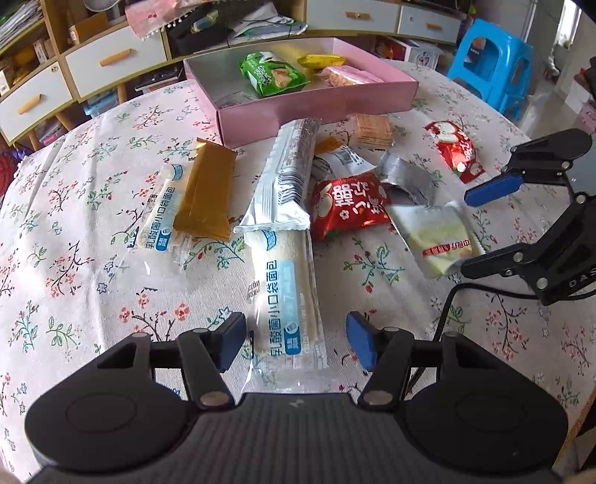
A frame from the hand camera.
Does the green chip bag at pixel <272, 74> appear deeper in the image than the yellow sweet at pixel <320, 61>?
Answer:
no
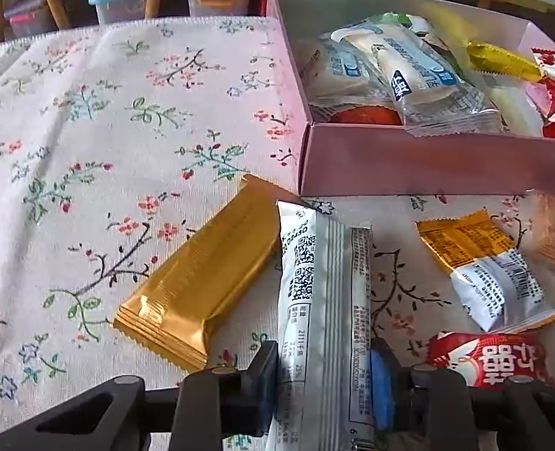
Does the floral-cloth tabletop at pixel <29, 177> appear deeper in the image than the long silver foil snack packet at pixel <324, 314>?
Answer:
yes
